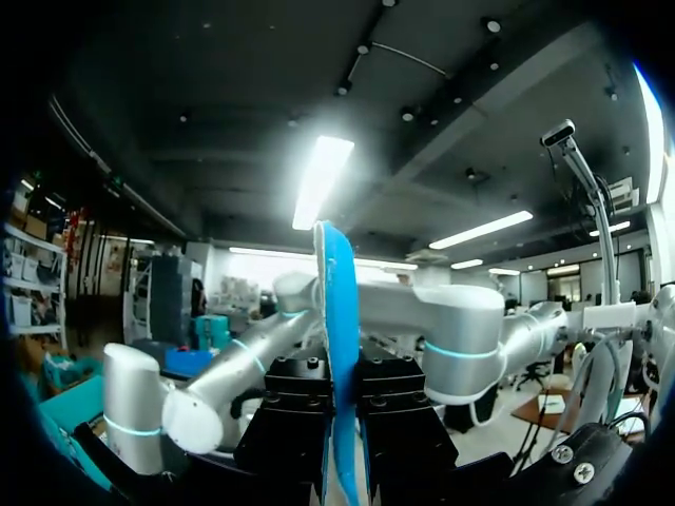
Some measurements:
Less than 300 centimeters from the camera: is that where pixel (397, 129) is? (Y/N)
Y
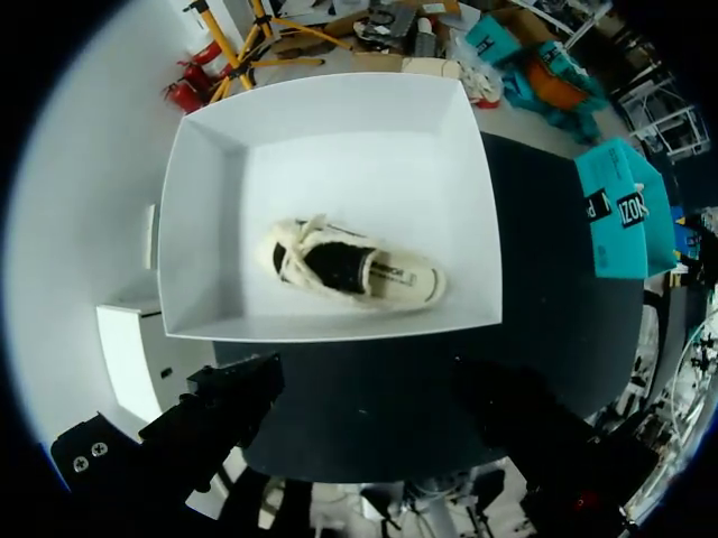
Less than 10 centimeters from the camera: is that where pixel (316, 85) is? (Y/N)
N
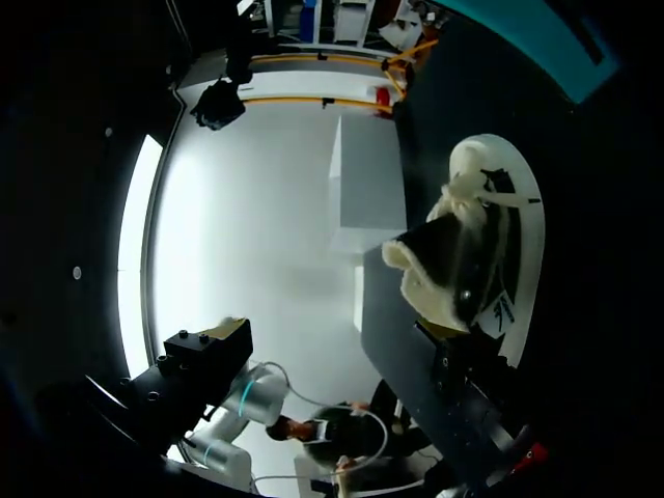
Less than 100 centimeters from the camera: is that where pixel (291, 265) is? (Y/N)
N
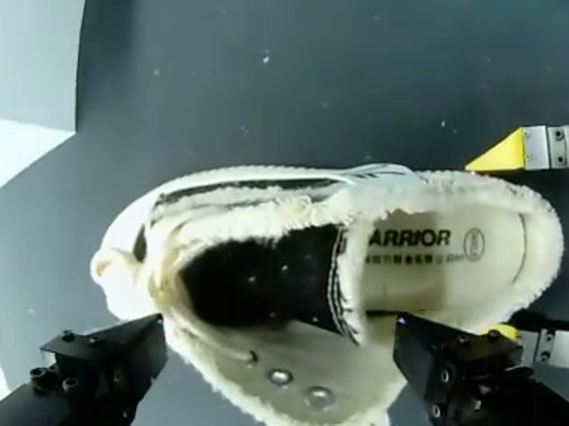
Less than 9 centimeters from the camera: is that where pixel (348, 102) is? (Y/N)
N
